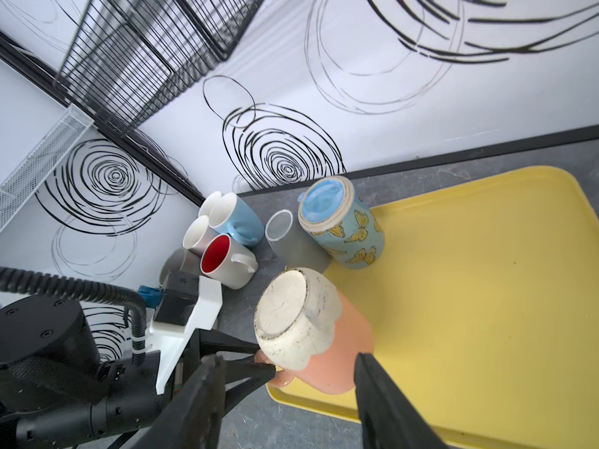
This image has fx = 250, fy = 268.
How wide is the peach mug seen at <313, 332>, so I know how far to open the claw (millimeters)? About 117 mm.
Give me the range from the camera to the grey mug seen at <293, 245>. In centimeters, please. About 36.8 cm.
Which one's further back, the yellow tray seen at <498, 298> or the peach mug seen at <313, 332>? The yellow tray.
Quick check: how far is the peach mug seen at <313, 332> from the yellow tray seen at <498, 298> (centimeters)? About 20.5 cm.
